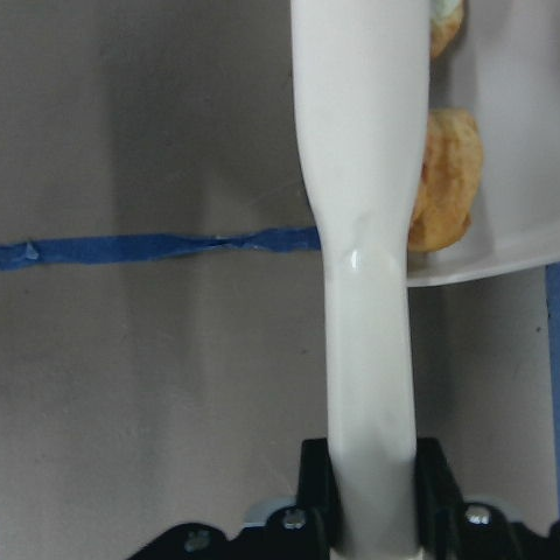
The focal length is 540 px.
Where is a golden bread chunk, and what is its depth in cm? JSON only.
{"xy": [443, 176], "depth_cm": 20.1}
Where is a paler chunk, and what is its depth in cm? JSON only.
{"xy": [449, 21], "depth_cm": 20.8}
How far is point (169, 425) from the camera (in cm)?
20.4
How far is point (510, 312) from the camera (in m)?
0.237
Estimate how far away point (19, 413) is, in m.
0.192
